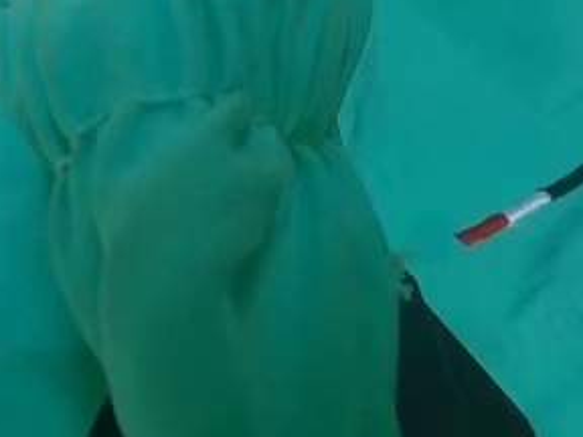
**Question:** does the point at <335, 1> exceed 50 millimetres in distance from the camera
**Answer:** Yes

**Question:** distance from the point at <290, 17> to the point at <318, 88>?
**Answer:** 7 millimetres

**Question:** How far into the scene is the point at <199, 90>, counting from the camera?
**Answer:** 66 millimetres

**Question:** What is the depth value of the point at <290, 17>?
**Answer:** 70 millimetres

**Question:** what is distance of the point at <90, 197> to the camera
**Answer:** 63 millimetres

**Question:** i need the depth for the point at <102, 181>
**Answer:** 62 millimetres

